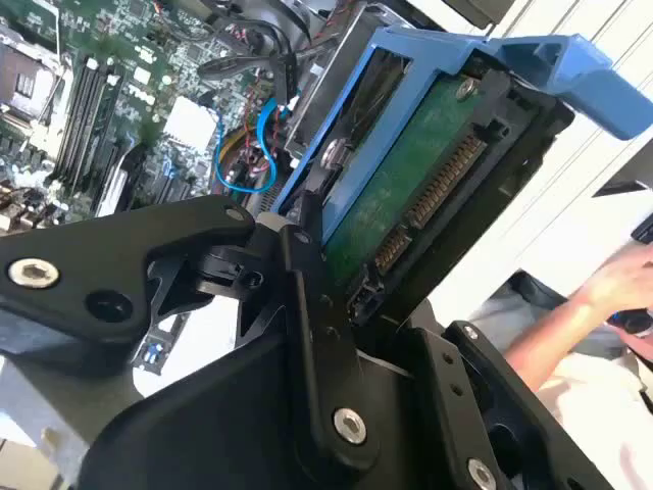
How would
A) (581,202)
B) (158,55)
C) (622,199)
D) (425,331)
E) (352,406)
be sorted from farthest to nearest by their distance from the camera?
(622,199)
(581,202)
(158,55)
(425,331)
(352,406)

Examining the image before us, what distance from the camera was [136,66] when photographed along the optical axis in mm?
394

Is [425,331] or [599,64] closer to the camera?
[599,64]

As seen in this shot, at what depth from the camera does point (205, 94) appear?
40.1cm

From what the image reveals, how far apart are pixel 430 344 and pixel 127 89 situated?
0.42 metres

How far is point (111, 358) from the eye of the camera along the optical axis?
6.4 centimetres

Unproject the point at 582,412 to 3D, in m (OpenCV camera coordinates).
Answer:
(0.450, 0.298, 0.700)

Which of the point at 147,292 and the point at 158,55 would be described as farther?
the point at 158,55

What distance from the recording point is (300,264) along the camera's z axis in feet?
0.32

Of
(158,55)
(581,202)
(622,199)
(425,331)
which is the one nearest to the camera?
(425,331)

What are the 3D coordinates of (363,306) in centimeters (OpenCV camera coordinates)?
(1.0, 1.7, 10.8)

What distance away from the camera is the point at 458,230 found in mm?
95

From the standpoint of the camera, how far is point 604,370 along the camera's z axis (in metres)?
0.77

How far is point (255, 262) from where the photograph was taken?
4.10 inches

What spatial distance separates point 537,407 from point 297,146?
0.785 ft

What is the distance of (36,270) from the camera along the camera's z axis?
0.06 metres

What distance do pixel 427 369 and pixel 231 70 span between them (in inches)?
8.32

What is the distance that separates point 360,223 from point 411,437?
59 millimetres

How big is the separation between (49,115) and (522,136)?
0.48 m

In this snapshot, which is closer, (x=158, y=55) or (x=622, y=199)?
(x=158, y=55)

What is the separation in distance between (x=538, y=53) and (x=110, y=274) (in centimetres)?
9.3

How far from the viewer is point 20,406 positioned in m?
0.06

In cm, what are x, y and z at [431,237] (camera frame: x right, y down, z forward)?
(2.5, -0.1, 9.7)
